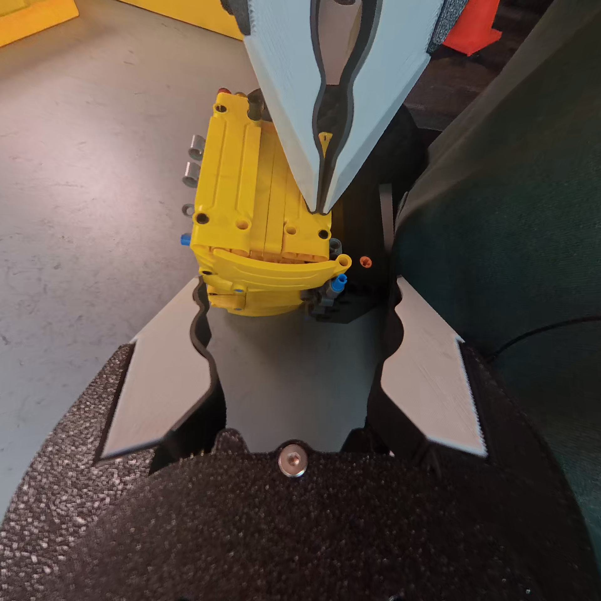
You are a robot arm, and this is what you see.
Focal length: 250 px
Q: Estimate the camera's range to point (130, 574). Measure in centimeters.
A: 3.8 cm
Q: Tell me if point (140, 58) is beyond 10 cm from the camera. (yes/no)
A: yes
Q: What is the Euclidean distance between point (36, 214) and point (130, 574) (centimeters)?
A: 26.6 cm
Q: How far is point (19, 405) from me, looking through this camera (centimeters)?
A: 15.1 cm
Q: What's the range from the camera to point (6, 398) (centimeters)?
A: 15.1 cm
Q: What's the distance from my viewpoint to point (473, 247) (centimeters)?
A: 13.5 cm
